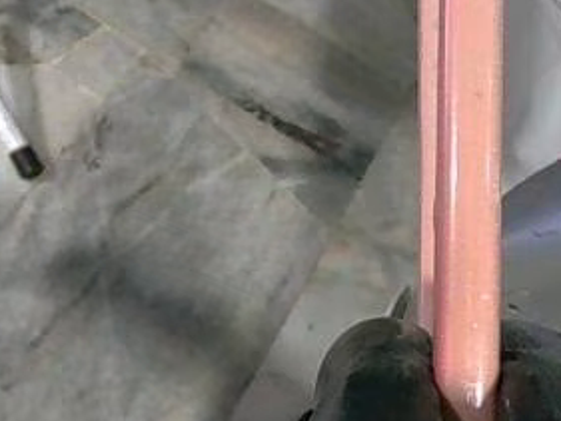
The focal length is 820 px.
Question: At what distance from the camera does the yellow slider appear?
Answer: yellow slider not found

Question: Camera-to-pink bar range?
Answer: about 8.1 cm

